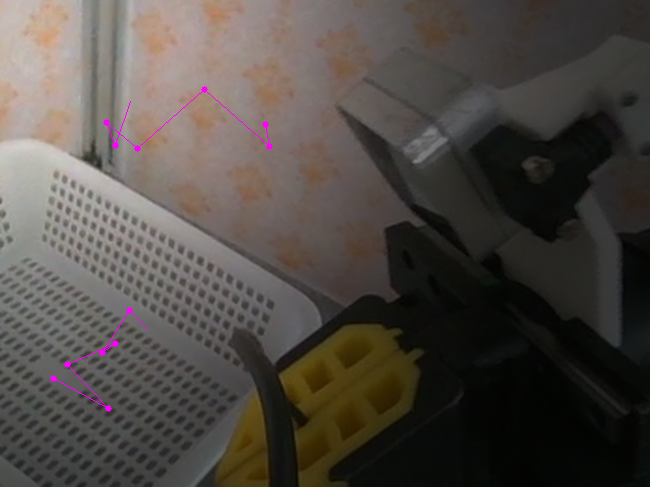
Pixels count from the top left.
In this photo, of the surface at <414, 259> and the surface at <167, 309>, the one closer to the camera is the surface at <414, 259>.
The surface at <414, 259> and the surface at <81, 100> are 70.1 centimetres apart.
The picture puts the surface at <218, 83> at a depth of 77.4 centimetres.
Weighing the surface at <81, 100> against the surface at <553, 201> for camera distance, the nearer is the surface at <553, 201>.
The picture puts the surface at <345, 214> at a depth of 78.3 centimetres.
